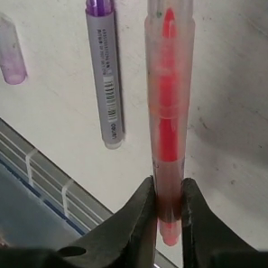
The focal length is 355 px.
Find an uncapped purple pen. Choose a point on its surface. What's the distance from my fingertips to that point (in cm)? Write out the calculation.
Where the fingertips would meet: at (171, 185), depth ≈ 14.9 cm
Uncapped purple pen: at (103, 59), depth ≈ 15.3 cm
Ahead = object depth − fingertip depth = 15.3 − 14.9 = 0.4 cm
Right of the fingertips ≈ -3.0 cm
Down from the fingertips ≈ -5.4 cm
Total distance = √(ahead² + right² + down²) = √(0.4² + (-3.0)² + (-5.4)²) = 6.2 cm
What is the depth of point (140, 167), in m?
0.21
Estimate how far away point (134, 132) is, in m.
0.19
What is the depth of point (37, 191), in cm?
37.8
